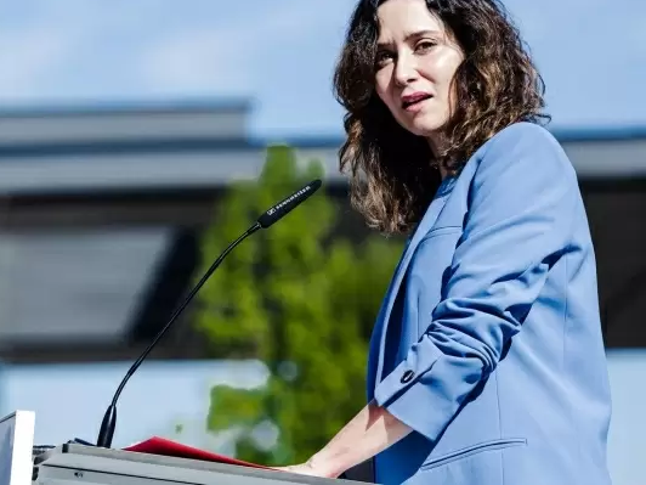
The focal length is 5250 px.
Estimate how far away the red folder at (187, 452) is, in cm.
626.5
